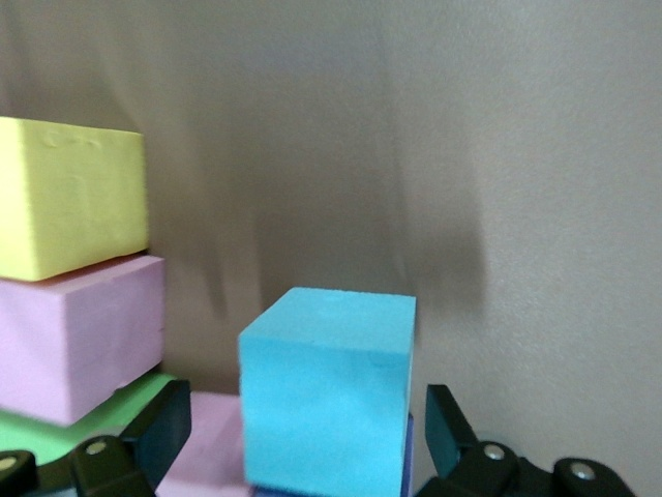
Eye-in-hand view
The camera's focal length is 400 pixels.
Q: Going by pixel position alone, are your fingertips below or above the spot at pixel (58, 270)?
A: Below.
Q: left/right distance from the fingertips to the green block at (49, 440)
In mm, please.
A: Left by 112 mm.
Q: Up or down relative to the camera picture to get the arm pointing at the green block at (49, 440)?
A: Down.
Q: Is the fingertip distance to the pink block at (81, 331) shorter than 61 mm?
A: Nope.
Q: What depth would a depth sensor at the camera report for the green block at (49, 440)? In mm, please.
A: 171 mm.
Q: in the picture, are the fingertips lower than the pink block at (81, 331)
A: Yep.
